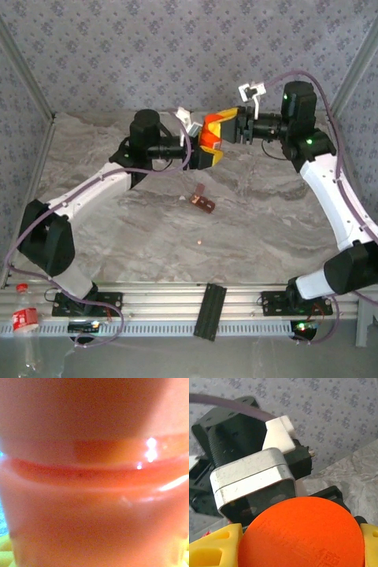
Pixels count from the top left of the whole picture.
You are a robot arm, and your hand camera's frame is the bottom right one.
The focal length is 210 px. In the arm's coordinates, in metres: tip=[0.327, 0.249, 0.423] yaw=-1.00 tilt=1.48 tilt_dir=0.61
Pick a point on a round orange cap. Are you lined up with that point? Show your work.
Round orange cap: pixel (301, 541)
Going straight down, the gripper lands at: (300, 537)
Offset right in the image ≈ 0.006 m
Offset up in the image ≈ -0.013 m
Image right, in the arm's axes = (cos(yaw), sin(yaw)) = (cos(-1.00), sin(-1.00)) = (0.540, -0.841)
Image up, in the arm's axes = (-sin(yaw), cos(yaw)) = (0.841, 0.540)
Move = offset right * image right + offset up * image up = 0.006 * (0.540, -0.841) + (-0.013) * (0.841, 0.540) = (-0.008, -0.012) m
Goal = tip + move = (0.327, 0.249) + (-0.008, -0.012) = (0.319, 0.237) m
Length of the move = sqrt((-0.008)^2 + (-0.012)^2) = 0.014 m
Lined up (within 0.02 m)? 0.014 < 0.02, so yes
